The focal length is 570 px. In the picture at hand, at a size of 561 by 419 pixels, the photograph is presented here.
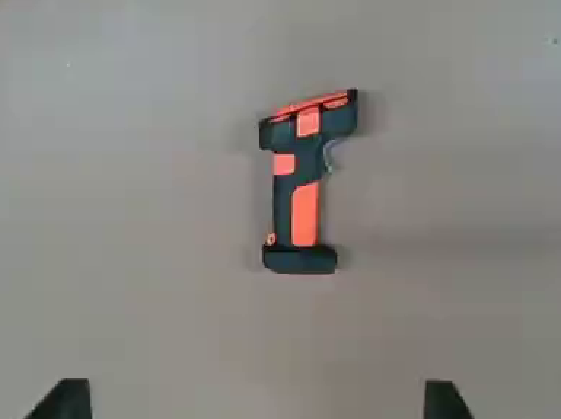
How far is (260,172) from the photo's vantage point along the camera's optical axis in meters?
0.615

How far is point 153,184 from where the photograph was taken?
0.622 metres

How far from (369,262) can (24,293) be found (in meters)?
0.394

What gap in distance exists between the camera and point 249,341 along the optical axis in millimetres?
646

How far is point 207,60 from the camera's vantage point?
59.6cm

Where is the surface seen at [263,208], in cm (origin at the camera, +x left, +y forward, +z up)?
(1.9, 62.2, 0.1)

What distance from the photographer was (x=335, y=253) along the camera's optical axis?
61.4cm

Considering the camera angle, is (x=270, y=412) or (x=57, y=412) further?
(x=270, y=412)

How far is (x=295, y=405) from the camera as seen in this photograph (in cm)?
65.6

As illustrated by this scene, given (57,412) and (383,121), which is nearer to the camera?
(57,412)

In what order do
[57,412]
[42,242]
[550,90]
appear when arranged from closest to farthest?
[57,412]
[550,90]
[42,242]

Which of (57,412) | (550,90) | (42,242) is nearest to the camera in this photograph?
(57,412)

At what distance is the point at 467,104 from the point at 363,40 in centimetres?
12.8

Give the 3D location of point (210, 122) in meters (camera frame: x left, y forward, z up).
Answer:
(0.075, 0.608, 0.093)

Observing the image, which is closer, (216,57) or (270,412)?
(216,57)

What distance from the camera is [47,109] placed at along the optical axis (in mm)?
611

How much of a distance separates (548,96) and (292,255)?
0.316 meters

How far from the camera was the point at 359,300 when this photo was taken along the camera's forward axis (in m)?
0.631

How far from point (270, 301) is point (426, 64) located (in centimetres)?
30.7

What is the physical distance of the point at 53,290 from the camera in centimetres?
64.7

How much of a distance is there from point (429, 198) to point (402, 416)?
0.255m

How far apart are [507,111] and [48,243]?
0.521 meters

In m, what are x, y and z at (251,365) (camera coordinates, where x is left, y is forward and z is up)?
(0.033, 0.651, -0.180)
